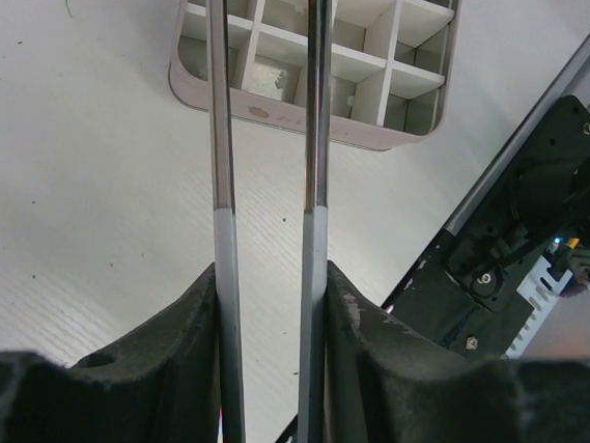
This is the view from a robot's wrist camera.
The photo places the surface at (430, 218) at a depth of 37 centimeters.
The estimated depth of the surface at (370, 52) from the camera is 32 centimeters.
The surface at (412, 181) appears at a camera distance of 36 centimeters.
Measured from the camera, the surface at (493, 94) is 39 centimeters away.
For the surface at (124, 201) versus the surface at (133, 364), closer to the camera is the surface at (133, 364).
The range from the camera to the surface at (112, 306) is 29 centimeters.
